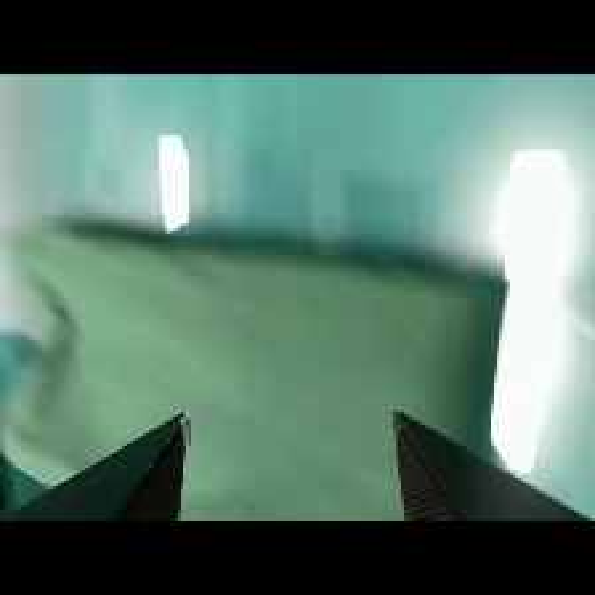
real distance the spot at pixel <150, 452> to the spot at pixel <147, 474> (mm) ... 8
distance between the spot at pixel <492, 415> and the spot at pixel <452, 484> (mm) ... 130
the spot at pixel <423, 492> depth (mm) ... 165
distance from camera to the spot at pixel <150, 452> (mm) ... 164
